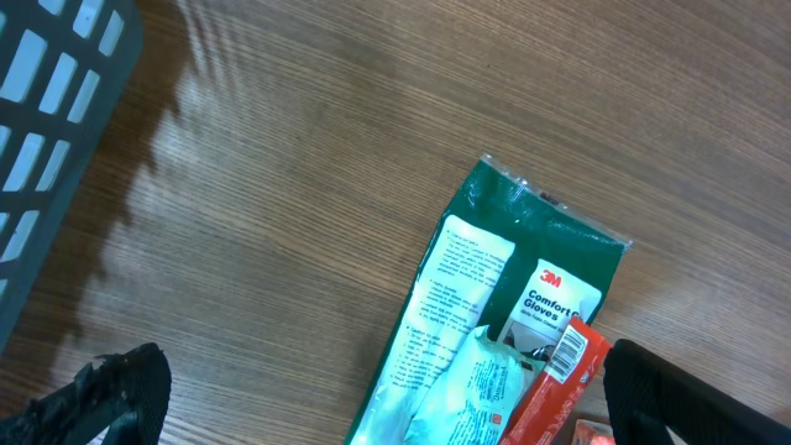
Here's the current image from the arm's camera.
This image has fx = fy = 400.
Please say if the green package at (x=517, y=267) is on the left or right of the tool. Tell me briefly.
Hmm, right.
How far forward until the jaws are level with the green package at (x=517, y=267) (centimeters)? Answer in a sentence.
The green package at (x=517, y=267) is 16.0 cm ahead.
